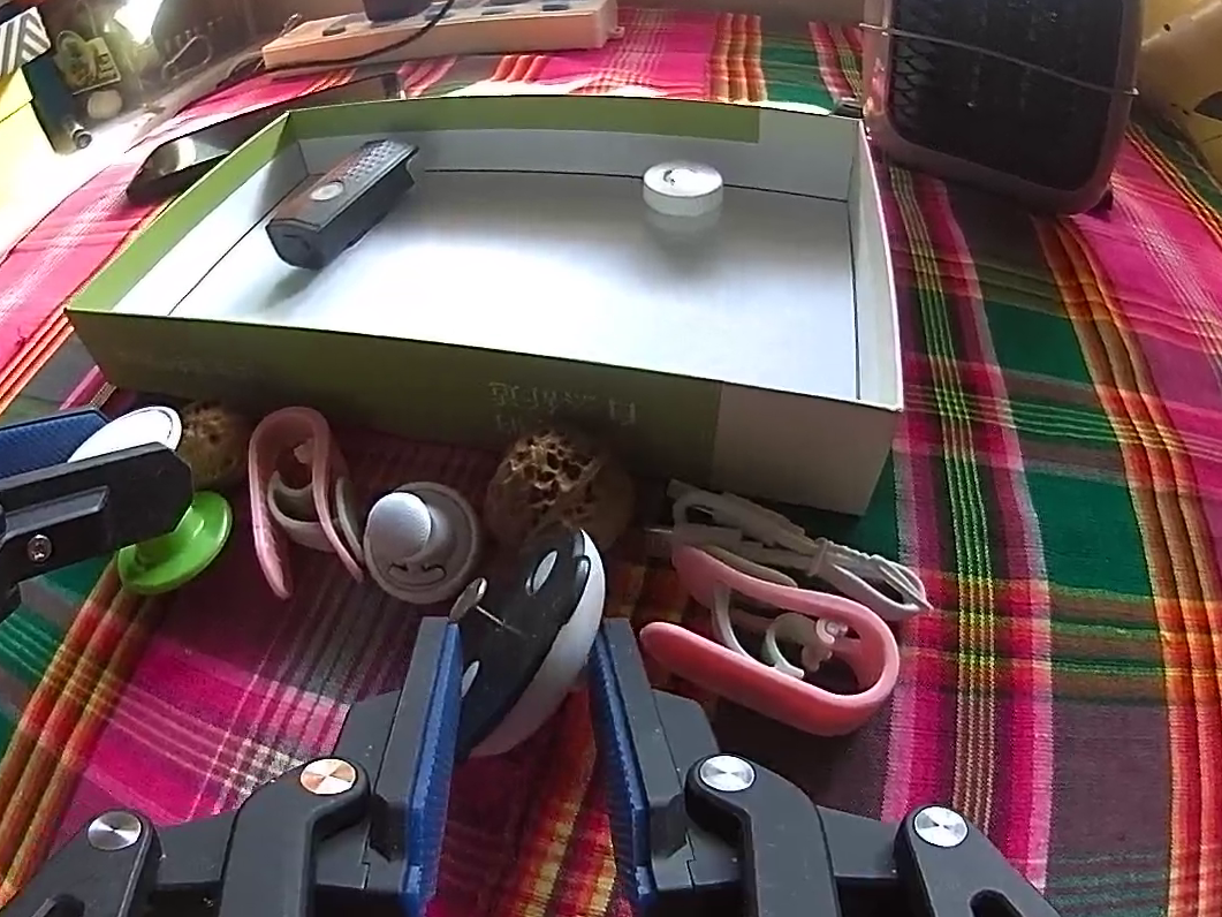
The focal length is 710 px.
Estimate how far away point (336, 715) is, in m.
0.138
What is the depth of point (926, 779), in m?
0.110
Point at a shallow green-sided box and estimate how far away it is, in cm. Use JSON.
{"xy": [518, 294], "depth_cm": 21.7}
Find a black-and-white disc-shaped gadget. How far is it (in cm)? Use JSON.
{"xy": [531, 627], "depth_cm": 10.8}
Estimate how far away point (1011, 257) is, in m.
0.207
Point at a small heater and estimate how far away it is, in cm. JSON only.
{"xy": [1004, 4], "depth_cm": 17.3}
